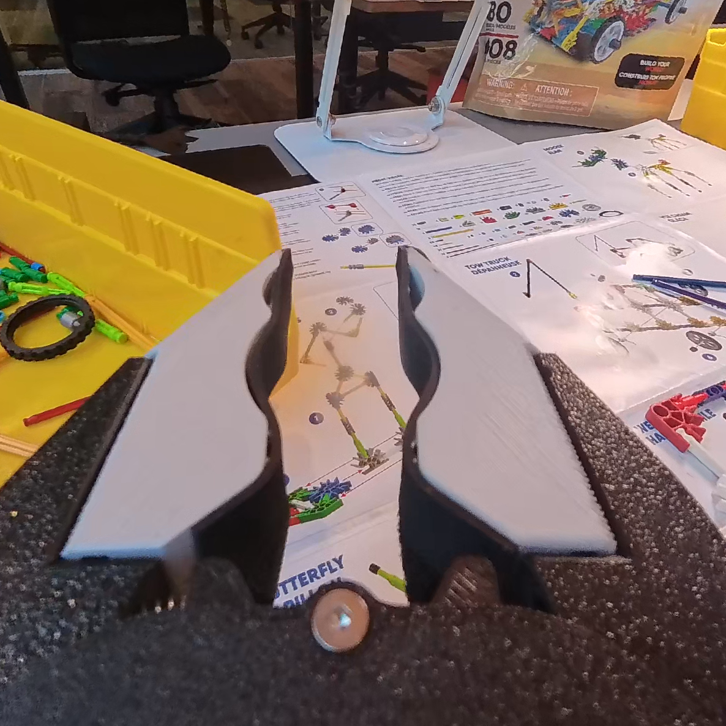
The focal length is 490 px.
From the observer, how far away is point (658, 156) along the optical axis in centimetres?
47.3

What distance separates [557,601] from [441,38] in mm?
2132

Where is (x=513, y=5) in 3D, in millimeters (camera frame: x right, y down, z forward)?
(165, -393, 498)

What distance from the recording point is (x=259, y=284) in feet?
0.374

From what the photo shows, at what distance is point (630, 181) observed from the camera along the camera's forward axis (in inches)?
17.24

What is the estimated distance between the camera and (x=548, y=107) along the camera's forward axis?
533 mm

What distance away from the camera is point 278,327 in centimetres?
10.4

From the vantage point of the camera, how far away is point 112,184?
222mm

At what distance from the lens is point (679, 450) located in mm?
234

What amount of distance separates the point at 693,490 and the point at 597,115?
0.475m

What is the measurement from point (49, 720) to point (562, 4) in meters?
0.642

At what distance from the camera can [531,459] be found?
0.253 ft

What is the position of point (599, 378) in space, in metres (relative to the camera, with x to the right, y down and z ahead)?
(0.124, 0.005, 0.264)

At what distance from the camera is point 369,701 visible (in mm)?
50

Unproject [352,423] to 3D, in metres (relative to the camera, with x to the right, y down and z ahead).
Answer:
(-0.005, 0.026, 0.236)

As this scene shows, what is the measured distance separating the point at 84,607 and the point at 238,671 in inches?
0.85
